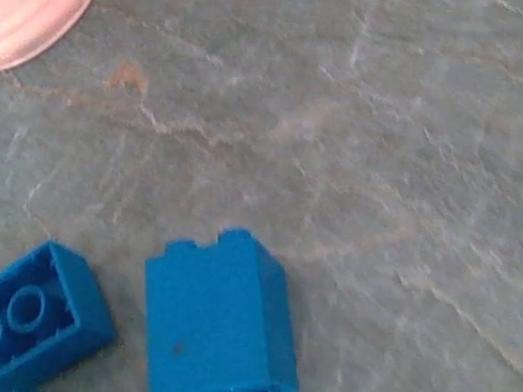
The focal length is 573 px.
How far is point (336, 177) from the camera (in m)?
0.18
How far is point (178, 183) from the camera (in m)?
0.20
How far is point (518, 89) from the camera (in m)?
0.18
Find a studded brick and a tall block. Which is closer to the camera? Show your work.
Studded brick: at (22, 322), depth ≈ 17.3 cm
Tall block: at (219, 321), depth ≈ 14.3 cm
Compare the depths: 14.3 < 17.3
Closer to the camera: tall block
